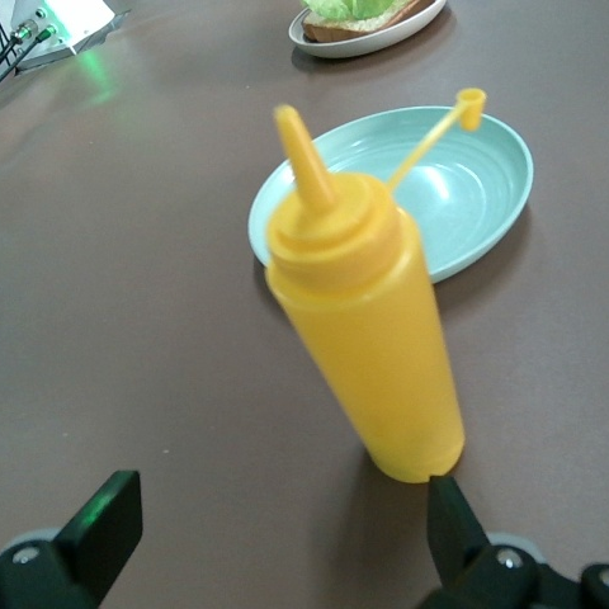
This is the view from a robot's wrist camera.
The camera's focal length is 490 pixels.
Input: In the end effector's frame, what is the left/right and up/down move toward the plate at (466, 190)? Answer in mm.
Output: Shift 114 mm to the right and 119 mm up.
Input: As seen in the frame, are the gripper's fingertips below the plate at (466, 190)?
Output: Yes.
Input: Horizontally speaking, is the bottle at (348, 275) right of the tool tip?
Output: yes
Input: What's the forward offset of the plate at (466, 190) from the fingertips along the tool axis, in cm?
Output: 19.3 cm or so.
